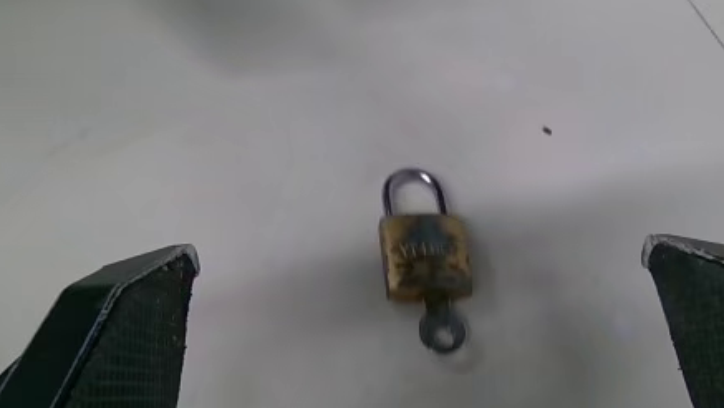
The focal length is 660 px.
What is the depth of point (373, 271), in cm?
18.5
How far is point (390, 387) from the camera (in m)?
0.17
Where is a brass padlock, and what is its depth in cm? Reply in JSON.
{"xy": [423, 246], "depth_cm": 17.6}
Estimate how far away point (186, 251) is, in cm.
10.3
